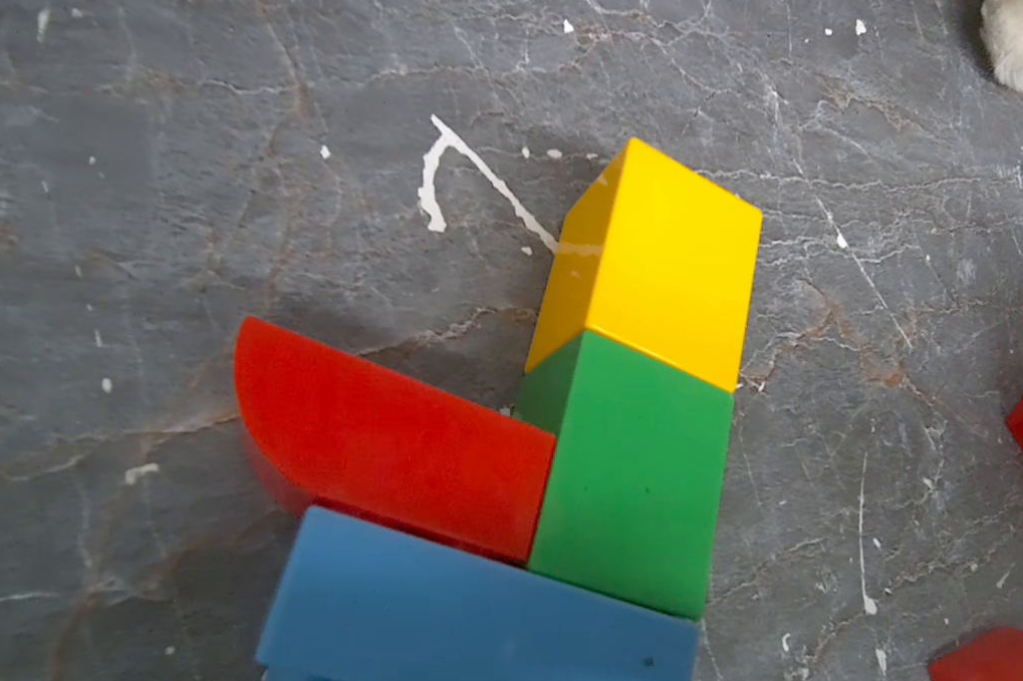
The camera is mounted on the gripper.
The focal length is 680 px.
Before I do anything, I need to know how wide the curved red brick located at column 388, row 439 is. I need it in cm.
2.0 cm
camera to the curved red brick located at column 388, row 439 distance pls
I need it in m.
0.096 m
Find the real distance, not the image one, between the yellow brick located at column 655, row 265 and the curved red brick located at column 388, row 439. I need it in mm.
56 mm
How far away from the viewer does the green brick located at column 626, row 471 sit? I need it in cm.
11.2 cm
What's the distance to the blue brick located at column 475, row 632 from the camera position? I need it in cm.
9.5 cm
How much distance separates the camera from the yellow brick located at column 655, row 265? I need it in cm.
12.3 cm
